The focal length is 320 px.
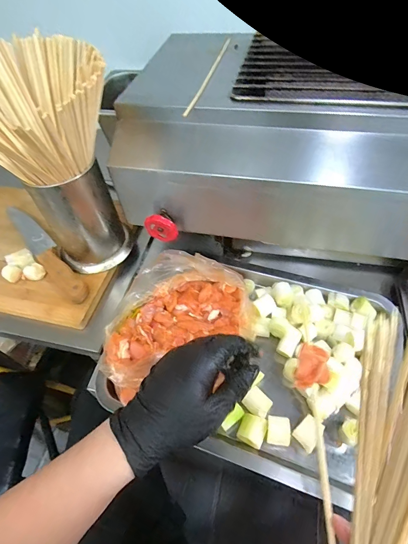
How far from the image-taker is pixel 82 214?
438 mm

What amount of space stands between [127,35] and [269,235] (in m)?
0.999

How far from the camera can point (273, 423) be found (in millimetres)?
357

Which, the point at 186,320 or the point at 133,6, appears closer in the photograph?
the point at 186,320

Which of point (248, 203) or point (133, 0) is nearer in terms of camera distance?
point (248, 203)

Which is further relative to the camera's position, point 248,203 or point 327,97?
point 248,203

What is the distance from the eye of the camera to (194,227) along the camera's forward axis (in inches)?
18.67

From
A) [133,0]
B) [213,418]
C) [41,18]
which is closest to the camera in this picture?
[213,418]

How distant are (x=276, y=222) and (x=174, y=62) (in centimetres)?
27.6

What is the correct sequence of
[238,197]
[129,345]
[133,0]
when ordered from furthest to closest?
[133,0]
[238,197]
[129,345]

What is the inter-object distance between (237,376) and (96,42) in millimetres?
1148

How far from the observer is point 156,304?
1.487ft

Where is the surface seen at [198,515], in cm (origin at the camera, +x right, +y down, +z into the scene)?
(-1.5, 66.8, 87.2)

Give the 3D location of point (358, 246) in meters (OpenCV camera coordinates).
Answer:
(0.240, -0.040, 0.492)

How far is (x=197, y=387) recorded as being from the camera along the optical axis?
11.24 inches

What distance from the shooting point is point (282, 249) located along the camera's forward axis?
517 mm

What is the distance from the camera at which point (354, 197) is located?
1.628 feet

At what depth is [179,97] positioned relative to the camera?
0.408 metres

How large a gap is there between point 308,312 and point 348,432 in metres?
0.147

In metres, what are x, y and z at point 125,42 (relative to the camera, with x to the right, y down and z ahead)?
(-0.267, -0.783, 1.084)

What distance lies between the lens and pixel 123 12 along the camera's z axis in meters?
1.017

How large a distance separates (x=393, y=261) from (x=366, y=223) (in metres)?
0.070

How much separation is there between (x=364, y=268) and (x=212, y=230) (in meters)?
0.241
